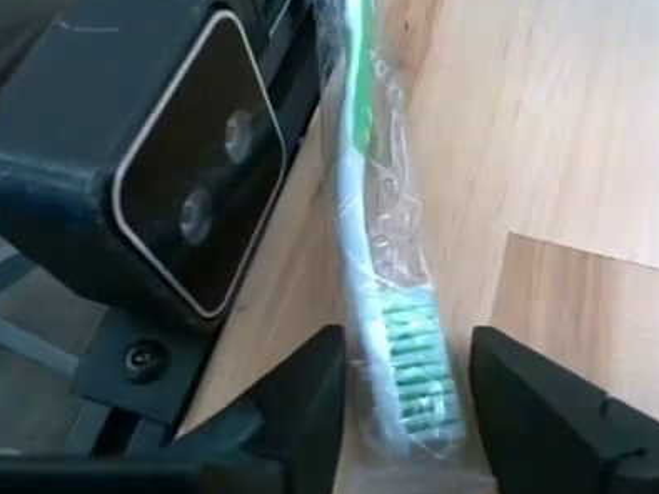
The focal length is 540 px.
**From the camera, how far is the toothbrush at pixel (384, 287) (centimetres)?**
Somewhere near 10.3 centimetres.

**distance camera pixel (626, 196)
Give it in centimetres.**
11.2 centimetres.

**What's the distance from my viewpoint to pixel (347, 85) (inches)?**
4.5 inches, roughly.

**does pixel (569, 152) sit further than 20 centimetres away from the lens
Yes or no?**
No.

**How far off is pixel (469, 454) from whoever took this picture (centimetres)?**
About 9.3 centimetres.

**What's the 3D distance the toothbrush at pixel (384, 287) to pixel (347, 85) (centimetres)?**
Just about 4.4 centimetres.

